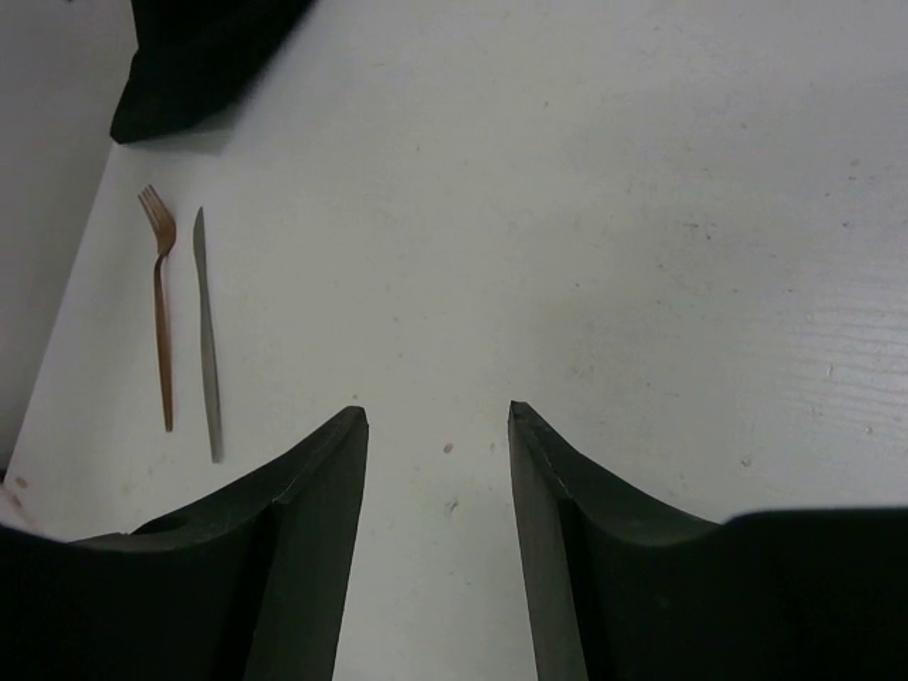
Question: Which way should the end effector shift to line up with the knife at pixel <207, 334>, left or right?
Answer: left

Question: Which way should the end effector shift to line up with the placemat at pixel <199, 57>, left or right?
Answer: left

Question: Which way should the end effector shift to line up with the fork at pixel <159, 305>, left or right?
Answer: left

